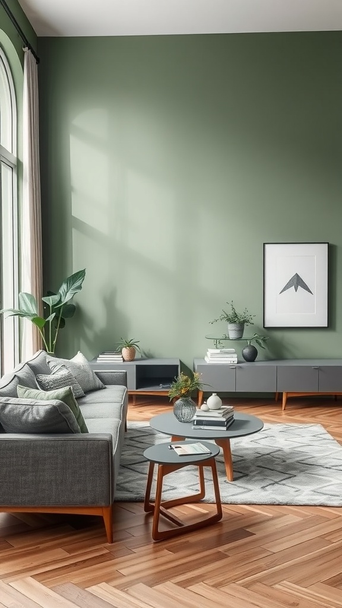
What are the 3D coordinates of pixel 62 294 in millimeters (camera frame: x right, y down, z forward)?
(-1131, -96, 6238)

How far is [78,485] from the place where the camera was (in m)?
2.92

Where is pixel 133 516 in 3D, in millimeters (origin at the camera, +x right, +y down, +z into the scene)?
(-203, 1166, 3275)

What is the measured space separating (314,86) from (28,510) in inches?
217

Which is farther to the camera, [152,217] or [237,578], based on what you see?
[152,217]

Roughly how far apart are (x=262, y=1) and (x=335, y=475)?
4.52 m

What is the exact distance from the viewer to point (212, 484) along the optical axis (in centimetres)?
375

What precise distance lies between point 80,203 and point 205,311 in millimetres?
1862

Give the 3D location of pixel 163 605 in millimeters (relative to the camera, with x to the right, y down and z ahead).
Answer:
(-29, 1175, 2332)

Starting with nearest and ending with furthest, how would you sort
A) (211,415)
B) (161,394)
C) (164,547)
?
(164,547)
(211,415)
(161,394)

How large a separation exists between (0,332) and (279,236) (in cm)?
318

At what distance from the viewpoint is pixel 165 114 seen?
666cm

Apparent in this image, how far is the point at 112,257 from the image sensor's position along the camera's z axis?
22.1 ft

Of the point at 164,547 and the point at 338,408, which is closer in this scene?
the point at 164,547

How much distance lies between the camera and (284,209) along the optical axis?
262 inches

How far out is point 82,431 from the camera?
321 centimetres

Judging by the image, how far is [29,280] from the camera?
6.19 metres

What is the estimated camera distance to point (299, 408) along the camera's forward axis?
6.31 m

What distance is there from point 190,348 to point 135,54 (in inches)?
132

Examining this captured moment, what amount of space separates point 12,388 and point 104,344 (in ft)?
10.9

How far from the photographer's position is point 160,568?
8.66 feet

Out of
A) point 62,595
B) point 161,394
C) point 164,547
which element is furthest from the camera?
point 161,394

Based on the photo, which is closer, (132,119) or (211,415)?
(211,415)
